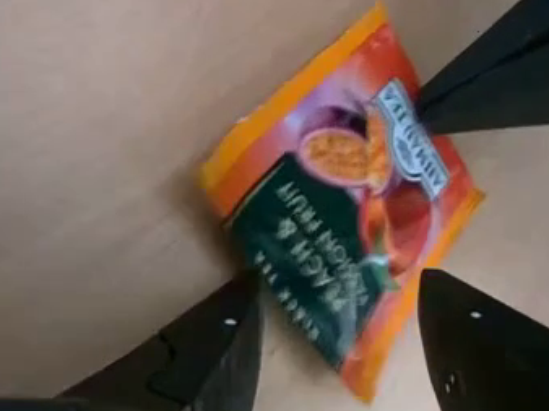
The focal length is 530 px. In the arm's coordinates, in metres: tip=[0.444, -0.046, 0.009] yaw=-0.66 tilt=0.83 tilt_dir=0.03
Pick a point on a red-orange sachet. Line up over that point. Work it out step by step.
Red-orange sachet: at (343, 194)
Where the gripper would land: (311, 292)
Error right in the image ≈ 0.008 m
Error up in the image ≈ 0.022 m
Image right, in the arm's axes = (cos(yaw), sin(yaw)) = (cos(-0.66), sin(-0.66)) = (0.790, -0.613)
Image up, in the arm's axes = (-sin(yaw), cos(yaw)) = (0.613, 0.790)
Move = error right × image right + error up × image up = 0.008 × (0.790, -0.613) + 0.022 × (0.613, 0.790) = (0.020, 0.012) m
New position = tip + move = (0.444, -0.046) + (0.020, 0.012) = (0.464, -0.034) m
Length of the move = √(0.020² + 0.012²) = 0.023 m
Lined up to begin with (within 0.02 m)? 0.023 ≥ 0.02, so no
